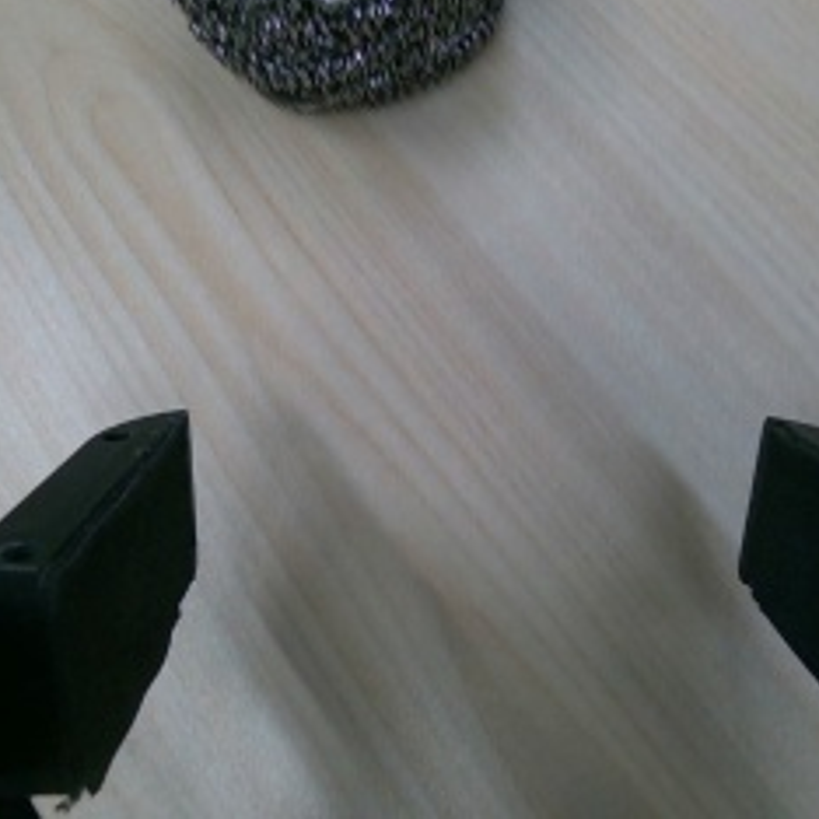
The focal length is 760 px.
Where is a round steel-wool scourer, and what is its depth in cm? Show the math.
Position in the image: (337, 43)
Opposite edges: (204, 45), (484, 45)
Size in the image = 484 − 204 = 280 px
True size ≈ 4.7 cm
Depth = focal length × true size / size in the image = 760 × 4.7 / 280 = 12.8 cm
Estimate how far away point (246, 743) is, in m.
0.12
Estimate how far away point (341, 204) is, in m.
0.13
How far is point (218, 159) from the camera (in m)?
0.14
